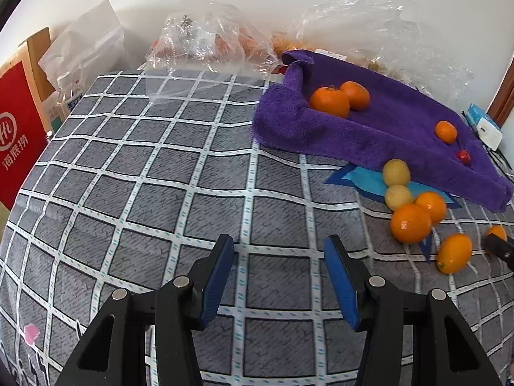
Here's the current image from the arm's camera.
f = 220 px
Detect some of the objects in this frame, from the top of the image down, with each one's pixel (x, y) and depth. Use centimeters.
- orange fruit: [280, 43], 34.2 cm
- orange fruit: [358, 97], 24.0 cm
- orange fruit: [330, 100], 20.0 cm
- purple towel: [400, 121], 27.0 cm
- orange fruit: [444, 130], 25.9 cm
- small red fruit: [463, 155], 23.7 cm
- yellow-green round fruit: [396, 172], 17.1 cm
- yellow-green round fruit: [396, 196], 15.8 cm
- orange fruit: [433, 203], 15.1 cm
- orange fruit: [410, 223], 13.5 cm
- orange fruit: [456, 250], 12.4 cm

